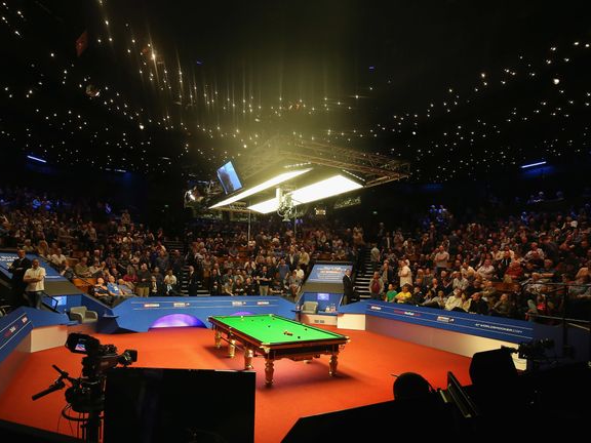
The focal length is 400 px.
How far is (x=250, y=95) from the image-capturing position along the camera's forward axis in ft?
36.2

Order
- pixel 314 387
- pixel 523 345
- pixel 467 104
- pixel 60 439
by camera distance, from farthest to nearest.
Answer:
pixel 467 104
pixel 314 387
pixel 523 345
pixel 60 439

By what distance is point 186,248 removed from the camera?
19.7 metres

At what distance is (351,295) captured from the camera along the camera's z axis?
13.6 metres

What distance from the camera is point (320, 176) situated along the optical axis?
5958 millimetres

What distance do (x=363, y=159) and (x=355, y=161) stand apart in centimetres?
46

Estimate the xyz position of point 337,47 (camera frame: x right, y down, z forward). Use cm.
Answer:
(92, -388, 901)

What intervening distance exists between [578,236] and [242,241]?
1282 cm

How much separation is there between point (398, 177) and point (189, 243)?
10.8 meters

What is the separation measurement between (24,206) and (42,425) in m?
13.5

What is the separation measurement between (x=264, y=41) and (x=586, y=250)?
31.8 feet

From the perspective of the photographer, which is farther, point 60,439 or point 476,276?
point 476,276

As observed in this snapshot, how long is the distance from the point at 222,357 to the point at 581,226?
36.4ft

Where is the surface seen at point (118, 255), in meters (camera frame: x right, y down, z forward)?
(-6.76, 1.31, 15.03)

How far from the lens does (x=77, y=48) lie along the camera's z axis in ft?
28.7

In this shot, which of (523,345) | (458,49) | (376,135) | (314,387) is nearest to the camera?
(523,345)

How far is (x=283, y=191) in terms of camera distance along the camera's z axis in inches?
325

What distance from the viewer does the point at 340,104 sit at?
1211 centimetres

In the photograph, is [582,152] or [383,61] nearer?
[383,61]

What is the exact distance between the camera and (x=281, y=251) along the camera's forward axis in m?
17.7

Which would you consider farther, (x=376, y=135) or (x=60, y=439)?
(x=376, y=135)

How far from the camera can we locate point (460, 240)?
15.5 m

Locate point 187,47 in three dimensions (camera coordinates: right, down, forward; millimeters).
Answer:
(-2359, -3775, 8620)
